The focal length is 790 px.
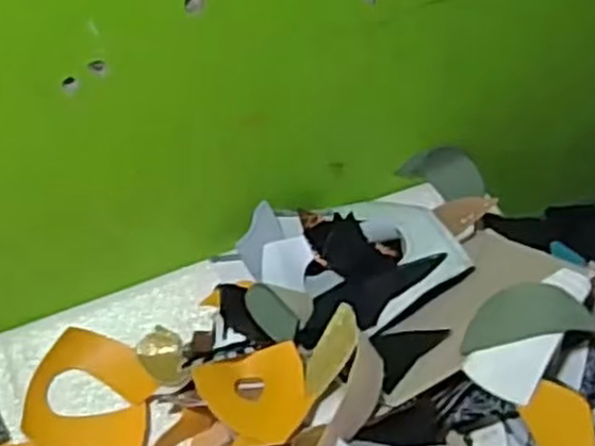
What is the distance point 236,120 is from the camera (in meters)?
0.683

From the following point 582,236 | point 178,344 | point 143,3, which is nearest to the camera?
point 143,3

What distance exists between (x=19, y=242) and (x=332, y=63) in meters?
0.333

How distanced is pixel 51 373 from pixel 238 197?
24.1 centimetres

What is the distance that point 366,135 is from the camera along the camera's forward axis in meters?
0.779

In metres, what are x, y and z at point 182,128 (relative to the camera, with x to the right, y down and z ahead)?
(-0.100, -0.081, 0.673)

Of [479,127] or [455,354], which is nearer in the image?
[455,354]

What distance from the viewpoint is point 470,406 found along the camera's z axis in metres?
0.607

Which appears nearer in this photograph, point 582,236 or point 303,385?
point 303,385

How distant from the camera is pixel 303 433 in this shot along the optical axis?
0.582 meters

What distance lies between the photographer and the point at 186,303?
78.6 cm

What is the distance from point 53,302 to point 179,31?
0.333 metres

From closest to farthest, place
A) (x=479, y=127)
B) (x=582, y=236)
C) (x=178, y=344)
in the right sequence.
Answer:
(x=178, y=344), (x=479, y=127), (x=582, y=236)

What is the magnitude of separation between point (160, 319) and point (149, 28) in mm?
302

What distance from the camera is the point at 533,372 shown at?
24.09 inches

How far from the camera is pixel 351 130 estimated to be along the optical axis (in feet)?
2.499

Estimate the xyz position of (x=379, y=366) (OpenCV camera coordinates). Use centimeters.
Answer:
(6.0, 10.8, 60.2)

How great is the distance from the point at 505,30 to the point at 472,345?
0.320 m

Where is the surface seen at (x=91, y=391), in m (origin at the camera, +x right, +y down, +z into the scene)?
(-0.197, 0.160, 0.743)

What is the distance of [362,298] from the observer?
74.9 cm

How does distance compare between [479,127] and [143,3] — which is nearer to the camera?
[143,3]

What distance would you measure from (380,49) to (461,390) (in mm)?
303

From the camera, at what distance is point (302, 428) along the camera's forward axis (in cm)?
58.0
